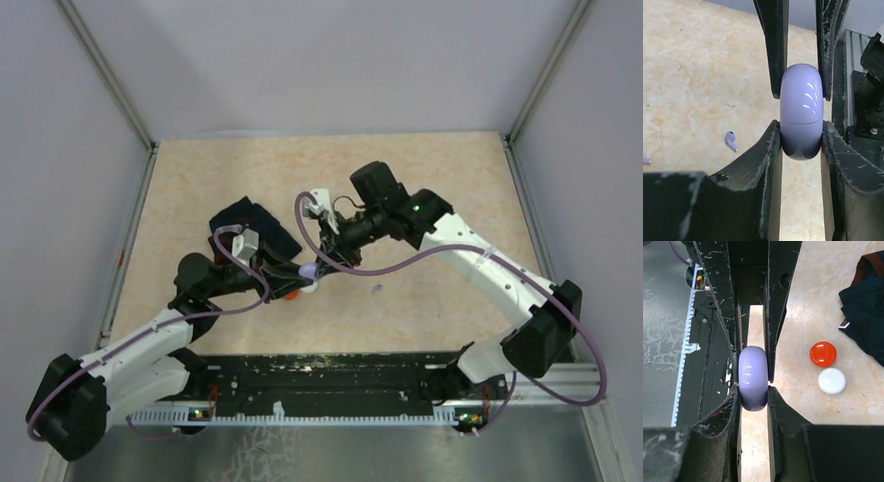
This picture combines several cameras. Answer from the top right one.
In real life, the lavender charging case at <802, 100> is about 45 mm long.
The camera's distance to the lavender charging case at <802, 100> comes out to 120 mm.
The lavender charging case at <802, 100> has a width of 20 mm.
